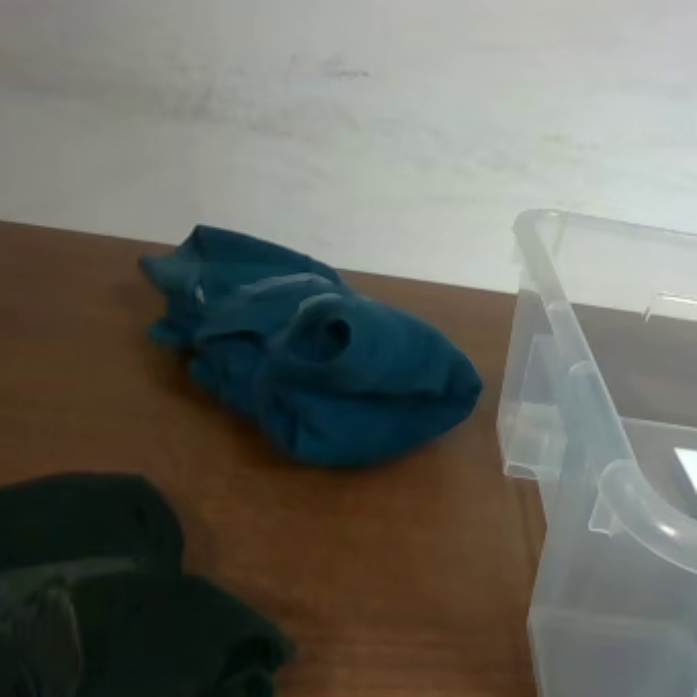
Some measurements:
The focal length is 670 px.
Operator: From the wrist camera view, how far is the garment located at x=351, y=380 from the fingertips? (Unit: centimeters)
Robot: The garment located at x=351, y=380 is 26.8 centimetres away.
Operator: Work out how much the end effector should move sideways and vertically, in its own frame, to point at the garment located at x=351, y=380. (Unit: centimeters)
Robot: It's 3.0 centimetres to the left and 9.1 centimetres down in the gripper's frame.
